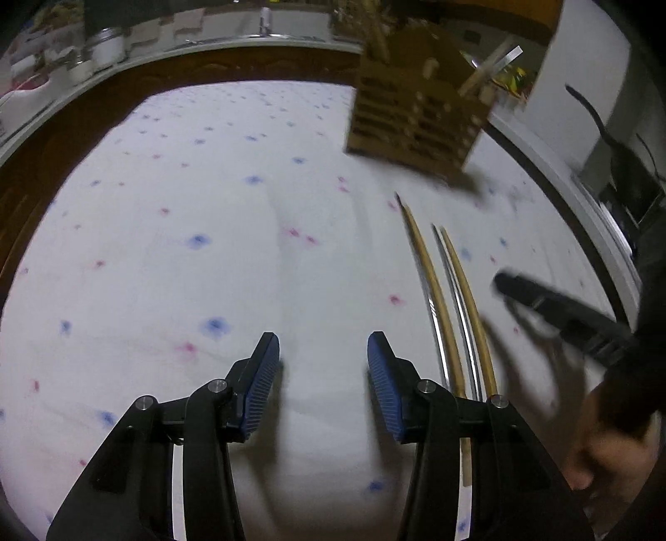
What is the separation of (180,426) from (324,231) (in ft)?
0.538

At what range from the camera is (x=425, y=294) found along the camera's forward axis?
6.94 inches

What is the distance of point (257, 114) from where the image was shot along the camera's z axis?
1.030 ft

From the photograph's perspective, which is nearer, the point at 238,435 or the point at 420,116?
the point at 238,435

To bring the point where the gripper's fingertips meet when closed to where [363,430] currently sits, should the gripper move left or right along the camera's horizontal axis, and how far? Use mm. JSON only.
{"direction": "right", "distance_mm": 23}

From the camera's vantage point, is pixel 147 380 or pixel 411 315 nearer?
pixel 147 380

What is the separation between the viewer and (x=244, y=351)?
137 mm

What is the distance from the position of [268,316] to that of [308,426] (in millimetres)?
69

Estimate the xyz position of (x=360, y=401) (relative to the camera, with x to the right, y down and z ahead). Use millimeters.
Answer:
(22, 71, 129)

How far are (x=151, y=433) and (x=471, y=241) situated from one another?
27.0 cm

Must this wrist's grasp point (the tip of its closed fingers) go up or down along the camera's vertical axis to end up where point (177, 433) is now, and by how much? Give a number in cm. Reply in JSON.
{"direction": "down", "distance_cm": 1.8}

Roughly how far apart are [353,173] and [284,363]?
19.8 cm

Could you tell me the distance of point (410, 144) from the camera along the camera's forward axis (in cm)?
24.7

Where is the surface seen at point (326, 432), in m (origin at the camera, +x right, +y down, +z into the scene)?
(0.003, 0.084, 0.117)

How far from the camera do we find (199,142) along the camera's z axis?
0.255 metres

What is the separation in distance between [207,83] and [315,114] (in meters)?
1.031

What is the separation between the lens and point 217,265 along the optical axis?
166 millimetres

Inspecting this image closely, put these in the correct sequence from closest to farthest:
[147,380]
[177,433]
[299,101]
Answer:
[177,433] < [147,380] < [299,101]

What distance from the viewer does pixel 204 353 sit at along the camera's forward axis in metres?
0.132

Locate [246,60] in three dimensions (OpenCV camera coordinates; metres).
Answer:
(-0.342, -0.983, 0.844)

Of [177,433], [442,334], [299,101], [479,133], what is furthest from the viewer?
[299,101]

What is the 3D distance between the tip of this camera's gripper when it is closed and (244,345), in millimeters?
44

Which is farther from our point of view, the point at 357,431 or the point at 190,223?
the point at 190,223

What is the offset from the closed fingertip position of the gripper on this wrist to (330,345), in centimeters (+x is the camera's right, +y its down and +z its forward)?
(0.6, 0.7, 1.6)

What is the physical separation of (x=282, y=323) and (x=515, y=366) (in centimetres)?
18.3

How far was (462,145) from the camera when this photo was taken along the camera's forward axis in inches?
8.94

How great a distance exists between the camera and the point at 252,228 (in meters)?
0.188
